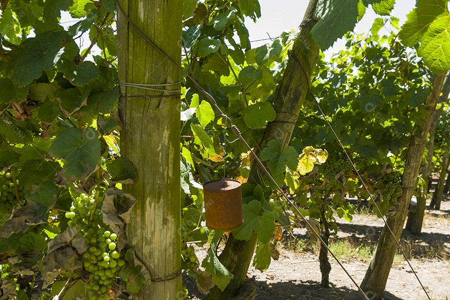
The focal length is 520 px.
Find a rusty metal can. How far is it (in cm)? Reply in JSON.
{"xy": [223, 204], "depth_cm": 102.7}
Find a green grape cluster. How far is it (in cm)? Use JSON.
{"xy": [96, 250], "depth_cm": 91.1}
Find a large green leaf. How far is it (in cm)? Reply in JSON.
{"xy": [441, 31], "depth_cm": 87.8}
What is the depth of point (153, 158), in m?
0.903
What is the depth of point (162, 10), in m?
0.870
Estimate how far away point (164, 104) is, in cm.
89.9
